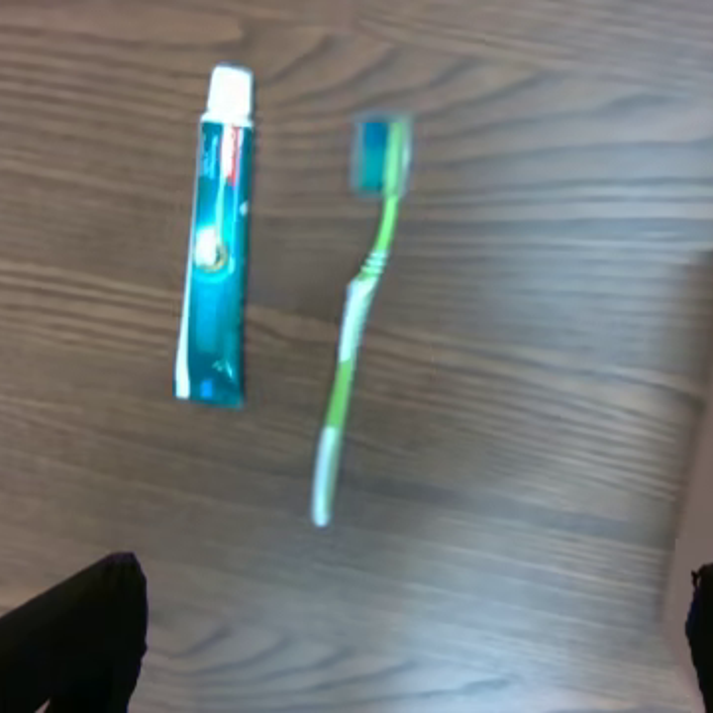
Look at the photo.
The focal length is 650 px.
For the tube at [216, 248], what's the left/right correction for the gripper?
left 3.5 inches
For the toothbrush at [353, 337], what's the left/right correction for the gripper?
left 1.3 inches
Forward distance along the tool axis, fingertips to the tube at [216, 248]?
7.8 inches
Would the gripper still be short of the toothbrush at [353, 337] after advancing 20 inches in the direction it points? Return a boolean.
false
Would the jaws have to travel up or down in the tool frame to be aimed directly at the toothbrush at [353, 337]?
down
